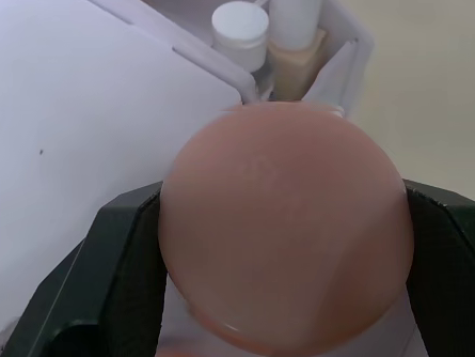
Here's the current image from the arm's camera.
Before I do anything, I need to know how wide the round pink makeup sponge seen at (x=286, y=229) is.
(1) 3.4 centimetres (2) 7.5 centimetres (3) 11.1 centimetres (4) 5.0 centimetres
(4) 5.0 centimetres
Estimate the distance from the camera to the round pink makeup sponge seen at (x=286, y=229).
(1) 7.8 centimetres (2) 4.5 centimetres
(1) 7.8 centimetres
